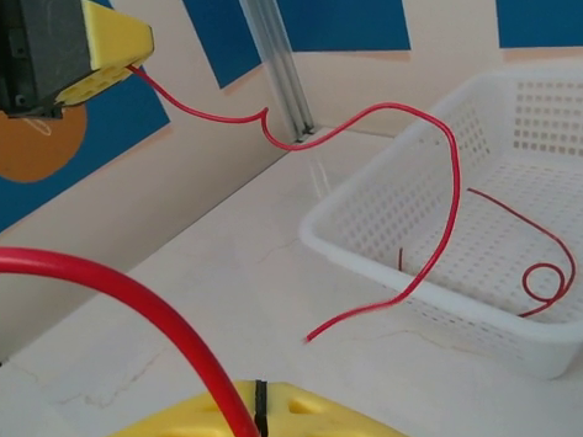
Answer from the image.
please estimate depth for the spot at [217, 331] 0.538 meters
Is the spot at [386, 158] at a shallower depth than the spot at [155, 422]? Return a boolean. False
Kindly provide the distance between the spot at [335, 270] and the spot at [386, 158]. 0.137 meters
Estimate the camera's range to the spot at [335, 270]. 0.559 meters
